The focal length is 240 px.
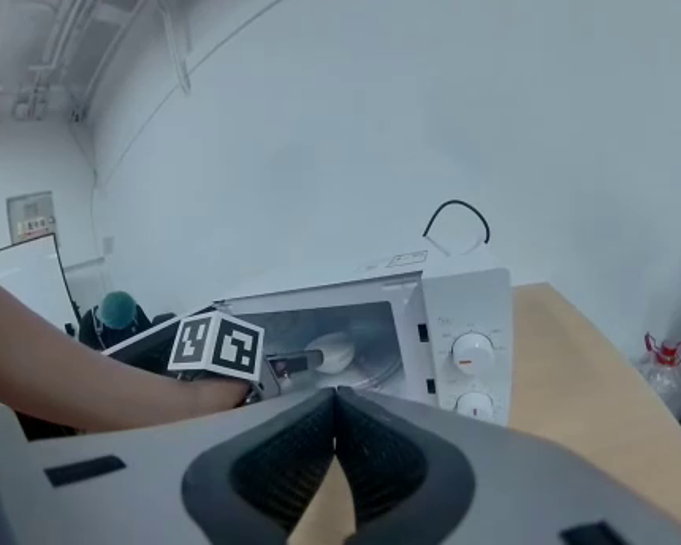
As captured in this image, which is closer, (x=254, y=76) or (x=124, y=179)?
(x=254, y=76)

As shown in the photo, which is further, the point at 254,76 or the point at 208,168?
the point at 208,168

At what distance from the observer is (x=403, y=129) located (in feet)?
2.132

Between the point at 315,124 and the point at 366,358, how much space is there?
753 mm

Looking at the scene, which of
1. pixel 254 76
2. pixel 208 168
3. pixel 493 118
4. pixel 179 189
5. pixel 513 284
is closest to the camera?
pixel 493 118

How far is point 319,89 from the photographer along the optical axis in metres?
0.703

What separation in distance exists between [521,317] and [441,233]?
13.09 inches

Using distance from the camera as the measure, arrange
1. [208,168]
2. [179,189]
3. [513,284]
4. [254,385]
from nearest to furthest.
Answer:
[254,385]
[513,284]
[208,168]
[179,189]

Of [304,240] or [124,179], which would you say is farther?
[124,179]

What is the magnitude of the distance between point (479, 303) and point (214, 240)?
116.0 cm

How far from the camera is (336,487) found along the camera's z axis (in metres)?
0.268

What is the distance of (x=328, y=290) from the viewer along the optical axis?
28.4 cm

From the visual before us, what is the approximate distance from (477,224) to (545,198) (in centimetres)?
22.1

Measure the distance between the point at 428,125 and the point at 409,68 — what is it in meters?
0.199

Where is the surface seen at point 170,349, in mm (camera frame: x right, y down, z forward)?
(-244, 111, 294)

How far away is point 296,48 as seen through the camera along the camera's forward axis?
67.9 cm

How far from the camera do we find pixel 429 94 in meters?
0.588

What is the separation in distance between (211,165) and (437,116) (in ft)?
3.124

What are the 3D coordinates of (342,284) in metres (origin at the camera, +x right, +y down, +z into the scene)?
(0.003, 0.014, 0.274)

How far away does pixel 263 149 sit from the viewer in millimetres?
844

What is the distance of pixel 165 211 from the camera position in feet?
3.874

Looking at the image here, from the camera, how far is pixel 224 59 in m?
0.792

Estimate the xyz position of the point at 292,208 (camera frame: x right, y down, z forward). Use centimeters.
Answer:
(-18.1, -24.0, 86.6)
